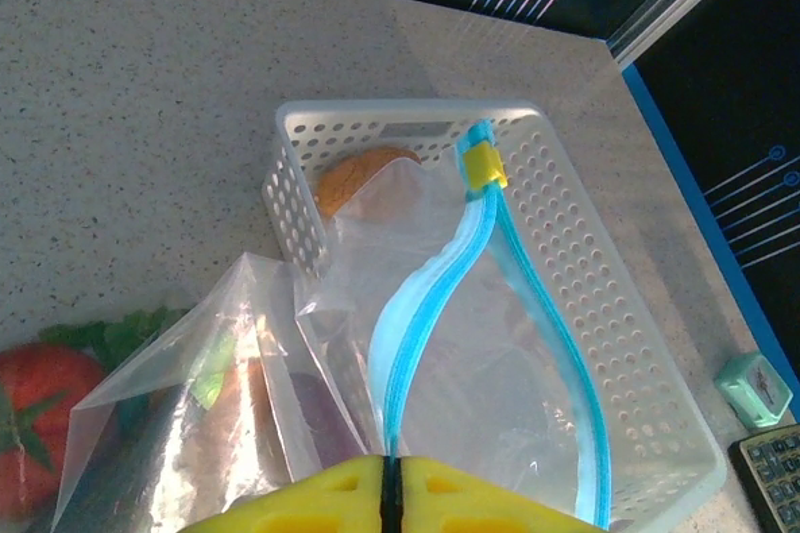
Input: In 3D, how far are the fingertips from the white perforated basket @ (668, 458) (cm)? No need to be exact. Spell it out.
Output: forty centimetres
Input: If the gripper were to line up with the red toy tomato, would it shift left or right?
Output: left
Input: Robot self-check: advance 6 centimetres in gripper direction; still short of the red toy tomato?
Output: yes
